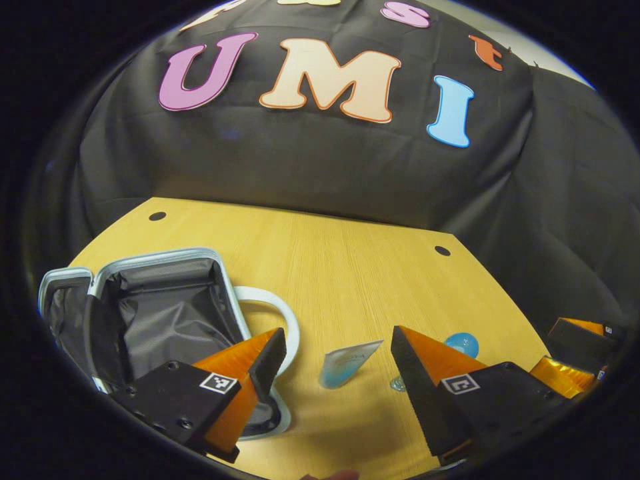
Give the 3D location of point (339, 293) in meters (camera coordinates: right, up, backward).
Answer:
(0.033, -0.106, -0.359)

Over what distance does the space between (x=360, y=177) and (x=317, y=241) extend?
22.9cm

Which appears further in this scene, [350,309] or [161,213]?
[161,213]

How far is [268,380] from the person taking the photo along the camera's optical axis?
0.09 metres

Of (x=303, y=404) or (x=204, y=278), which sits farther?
(x=204, y=278)

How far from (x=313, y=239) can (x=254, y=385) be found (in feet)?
1.45

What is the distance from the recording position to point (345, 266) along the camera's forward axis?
43.1 cm

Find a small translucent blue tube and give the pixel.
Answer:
(345,363)

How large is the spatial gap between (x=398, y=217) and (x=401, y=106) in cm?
37.3

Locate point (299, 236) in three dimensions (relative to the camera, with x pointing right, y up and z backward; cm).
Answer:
(-5.1, 1.0, -50.9)

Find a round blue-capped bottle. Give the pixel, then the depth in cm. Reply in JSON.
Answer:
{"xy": [462, 345], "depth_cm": 13.4}

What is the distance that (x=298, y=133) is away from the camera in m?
0.47

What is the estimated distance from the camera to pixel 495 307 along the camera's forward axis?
1.126 feet

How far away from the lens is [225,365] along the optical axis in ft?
0.27

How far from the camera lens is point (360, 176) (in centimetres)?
54.2

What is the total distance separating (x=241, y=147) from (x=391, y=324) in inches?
22.40

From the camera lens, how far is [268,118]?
1.463 feet

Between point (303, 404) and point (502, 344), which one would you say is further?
point (502, 344)

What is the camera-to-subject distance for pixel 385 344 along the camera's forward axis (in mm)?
267
